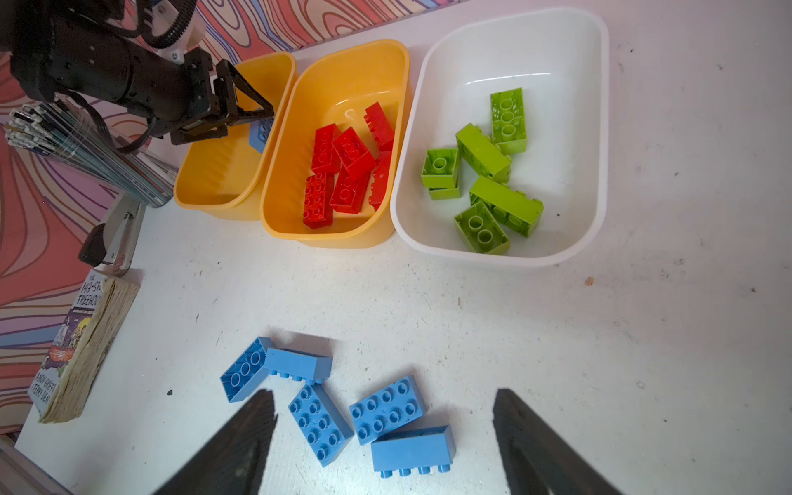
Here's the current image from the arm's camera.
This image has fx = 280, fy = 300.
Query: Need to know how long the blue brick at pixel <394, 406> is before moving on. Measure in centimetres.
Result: It comes to about 6.7 centimetres.
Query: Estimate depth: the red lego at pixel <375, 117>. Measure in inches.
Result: The depth is 13.6 inches.
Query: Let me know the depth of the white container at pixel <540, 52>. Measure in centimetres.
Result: The white container at pixel <540, 52> sits about 29.7 centimetres away.
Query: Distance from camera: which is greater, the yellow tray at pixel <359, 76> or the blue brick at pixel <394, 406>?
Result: I'd go with the yellow tray.
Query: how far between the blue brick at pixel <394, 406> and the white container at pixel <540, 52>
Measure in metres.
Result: approx 0.368 metres
